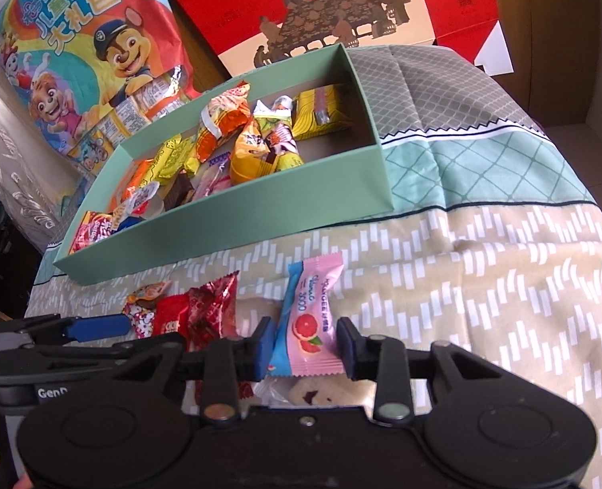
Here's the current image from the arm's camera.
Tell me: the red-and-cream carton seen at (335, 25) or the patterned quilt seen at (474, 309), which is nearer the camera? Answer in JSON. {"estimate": "patterned quilt"}
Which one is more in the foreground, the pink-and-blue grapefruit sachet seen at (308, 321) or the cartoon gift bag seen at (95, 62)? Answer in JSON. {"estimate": "pink-and-blue grapefruit sachet"}
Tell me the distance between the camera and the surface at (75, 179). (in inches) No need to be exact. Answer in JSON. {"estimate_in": 23}
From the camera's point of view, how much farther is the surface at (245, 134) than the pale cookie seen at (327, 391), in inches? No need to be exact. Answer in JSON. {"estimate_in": 4}
